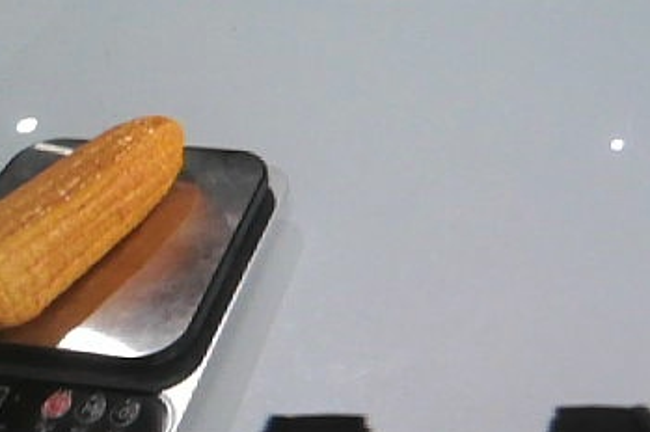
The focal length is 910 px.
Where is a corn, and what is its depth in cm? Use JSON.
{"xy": [21, 254], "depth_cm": 37.3}
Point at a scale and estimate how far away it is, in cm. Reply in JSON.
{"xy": [66, 403], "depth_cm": 37.6}
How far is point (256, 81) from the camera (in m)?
0.60
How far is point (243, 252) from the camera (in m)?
0.43
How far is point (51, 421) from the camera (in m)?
0.37
